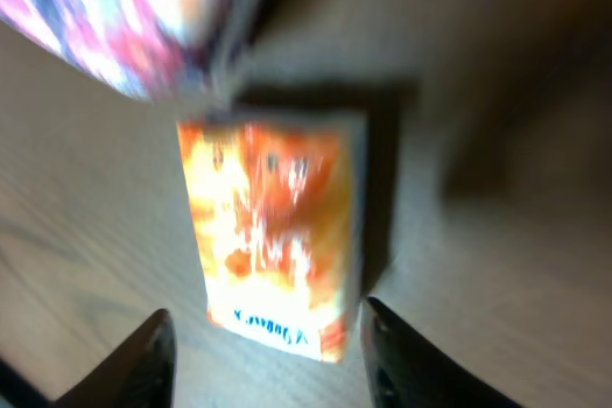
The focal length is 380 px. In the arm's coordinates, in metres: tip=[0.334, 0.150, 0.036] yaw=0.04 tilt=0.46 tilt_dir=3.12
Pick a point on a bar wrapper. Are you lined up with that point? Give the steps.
Bar wrapper: pixel (275, 164)
Going straight down, the gripper lands at: (284, 295)
Gap right in the image ~ -0.003 m
Gap up in the image ~ 0.039 m
Image right, in the arm's axes = (cos(yaw), sin(yaw)) = (cos(0.04), sin(0.04)) = (0.999, 0.040)
Image up, in the arm's axes = (-sin(yaw), cos(yaw)) = (-0.040, 0.999)
Move = gap right * image right + gap up * image up = -0.003 * (0.999, 0.040) + 0.039 * (-0.040, 0.999) = (-0.005, 0.039) m
Goal = tip + move = (0.334, 0.150) + (-0.005, 0.039) = (0.329, 0.189) m
Distance to move = sqrt((-0.005)**2 + 0.039**2) = 0.039 m
Lined up (within 0.02 m)? 0.039 >= 0.02, so no
